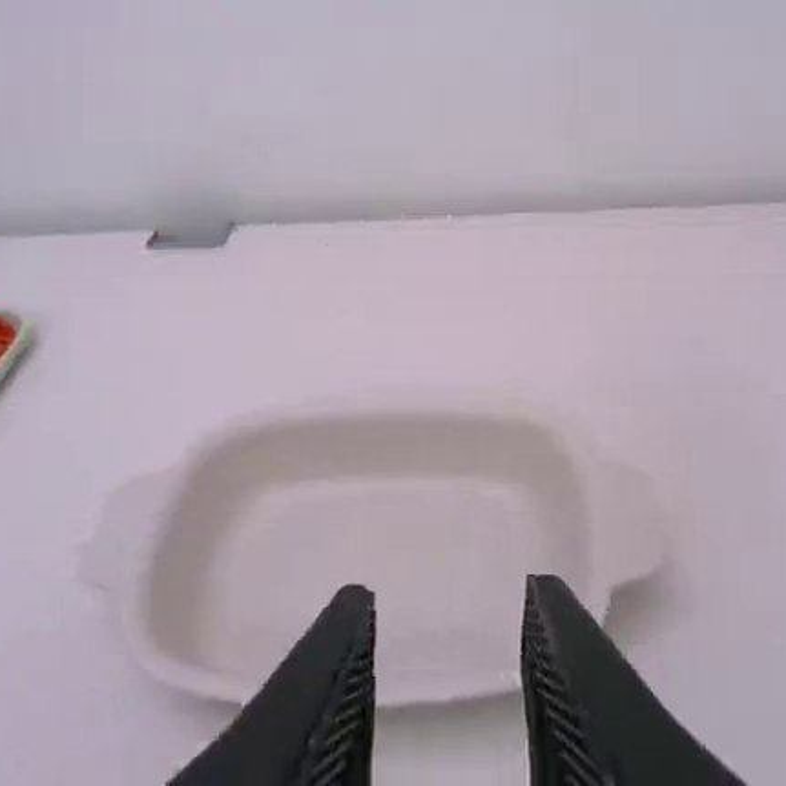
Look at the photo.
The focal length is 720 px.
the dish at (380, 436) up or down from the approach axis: Down.
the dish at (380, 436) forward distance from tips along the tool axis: 9.3 inches.
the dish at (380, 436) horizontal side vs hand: Left.
